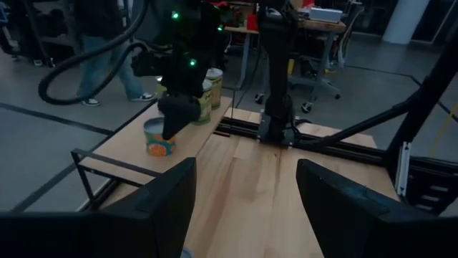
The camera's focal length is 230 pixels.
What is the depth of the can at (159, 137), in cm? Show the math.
True size: about 7.8 cm
Edges: (157, 117), (162, 155)
Size in pixels = sqrt((162 - 157)^2 + (155 - 117)^2) = 38 px
Depth = focal length * true size / size in pixels = 230 * 7.8 / 38 = 47.2 cm
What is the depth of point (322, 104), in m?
2.996
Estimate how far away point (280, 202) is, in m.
0.591
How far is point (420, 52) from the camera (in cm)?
535.6
